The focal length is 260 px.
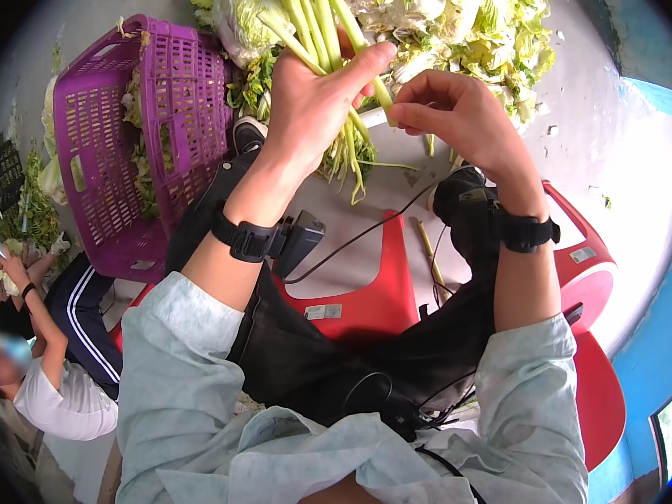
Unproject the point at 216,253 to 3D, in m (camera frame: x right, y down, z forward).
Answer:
(-0.106, 0.001, 0.214)

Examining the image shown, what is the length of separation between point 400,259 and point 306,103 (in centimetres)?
51.8

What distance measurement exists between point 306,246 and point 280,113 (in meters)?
0.13

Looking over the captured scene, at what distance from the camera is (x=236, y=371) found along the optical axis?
0.26 m

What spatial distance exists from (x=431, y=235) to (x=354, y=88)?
0.72 metres

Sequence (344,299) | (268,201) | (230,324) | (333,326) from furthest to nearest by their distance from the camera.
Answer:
(344,299) → (333,326) → (230,324) → (268,201)

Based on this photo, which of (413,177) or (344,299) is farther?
(413,177)

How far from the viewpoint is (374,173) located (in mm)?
731

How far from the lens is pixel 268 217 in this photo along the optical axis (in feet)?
0.71

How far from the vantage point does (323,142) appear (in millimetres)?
189

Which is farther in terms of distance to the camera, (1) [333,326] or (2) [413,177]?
(2) [413,177]

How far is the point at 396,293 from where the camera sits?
53.2cm

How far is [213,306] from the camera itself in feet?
0.74

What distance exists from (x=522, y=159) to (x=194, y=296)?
0.32 meters

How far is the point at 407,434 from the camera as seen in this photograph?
1.192 ft

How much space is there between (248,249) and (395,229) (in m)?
0.57

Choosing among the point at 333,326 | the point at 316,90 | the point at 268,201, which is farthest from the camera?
the point at 333,326

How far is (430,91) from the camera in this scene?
0.684ft

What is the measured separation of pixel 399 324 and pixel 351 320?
9.8 cm

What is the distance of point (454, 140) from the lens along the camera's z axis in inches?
7.53

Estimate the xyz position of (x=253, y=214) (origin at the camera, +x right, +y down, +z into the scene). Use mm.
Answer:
(-68, -31, 207)

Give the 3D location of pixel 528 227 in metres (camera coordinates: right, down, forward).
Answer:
(0.176, -0.023, 0.188)
